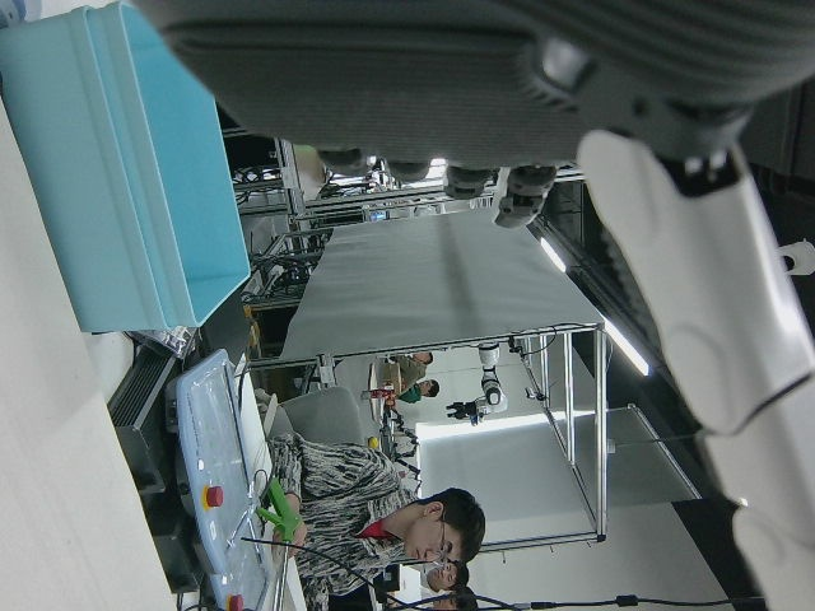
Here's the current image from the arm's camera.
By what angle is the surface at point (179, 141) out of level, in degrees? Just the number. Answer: 89
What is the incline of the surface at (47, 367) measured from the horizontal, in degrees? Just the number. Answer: 0
